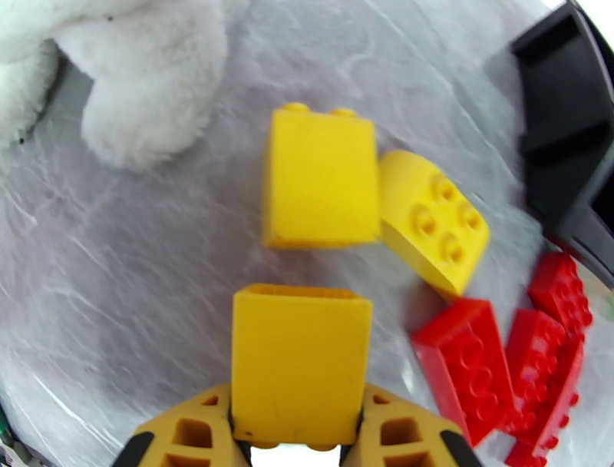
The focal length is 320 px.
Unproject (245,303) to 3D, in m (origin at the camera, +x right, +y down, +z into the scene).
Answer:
(-0.011, 0.014, 0.070)

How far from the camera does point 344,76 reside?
13.0cm

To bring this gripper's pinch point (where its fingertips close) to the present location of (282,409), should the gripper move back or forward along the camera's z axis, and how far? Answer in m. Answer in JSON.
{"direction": "back", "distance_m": 0.023}

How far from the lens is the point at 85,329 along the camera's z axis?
100mm

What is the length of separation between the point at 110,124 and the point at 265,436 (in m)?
0.10

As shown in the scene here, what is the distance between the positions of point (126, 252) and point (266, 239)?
0.173 feet

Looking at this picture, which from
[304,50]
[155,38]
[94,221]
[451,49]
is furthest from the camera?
[451,49]

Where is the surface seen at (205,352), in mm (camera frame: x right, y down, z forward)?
(-33, 41, 109)

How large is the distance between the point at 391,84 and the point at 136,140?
113mm

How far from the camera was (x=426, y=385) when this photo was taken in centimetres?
12.5

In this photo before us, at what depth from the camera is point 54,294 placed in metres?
0.10

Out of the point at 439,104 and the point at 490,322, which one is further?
the point at 439,104

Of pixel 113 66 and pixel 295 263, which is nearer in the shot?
pixel 113 66

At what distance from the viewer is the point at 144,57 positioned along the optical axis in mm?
69

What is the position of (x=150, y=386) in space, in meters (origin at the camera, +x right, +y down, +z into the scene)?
(-0.056, 0.055, 0.104)

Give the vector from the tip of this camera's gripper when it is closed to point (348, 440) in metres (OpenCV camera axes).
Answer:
(0.009, -0.004, -0.029)

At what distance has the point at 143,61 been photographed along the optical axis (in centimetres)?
7.0

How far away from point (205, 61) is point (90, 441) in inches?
6.10

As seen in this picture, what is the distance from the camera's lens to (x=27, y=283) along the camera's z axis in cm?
9.5

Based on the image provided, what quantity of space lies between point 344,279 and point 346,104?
7.3cm

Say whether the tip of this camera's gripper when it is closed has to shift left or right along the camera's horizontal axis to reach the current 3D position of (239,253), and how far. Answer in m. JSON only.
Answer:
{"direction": "left", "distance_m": 0.023}

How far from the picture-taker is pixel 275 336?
0.07 meters

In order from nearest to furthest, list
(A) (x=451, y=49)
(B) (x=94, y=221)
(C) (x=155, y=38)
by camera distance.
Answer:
1. (C) (x=155, y=38)
2. (B) (x=94, y=221)
3. (A) (x=451, y=49)

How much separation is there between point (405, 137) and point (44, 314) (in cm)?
17.3

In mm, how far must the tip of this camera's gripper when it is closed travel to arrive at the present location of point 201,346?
43

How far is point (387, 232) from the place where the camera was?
115 millimetres

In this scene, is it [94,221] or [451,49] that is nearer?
[94,221]
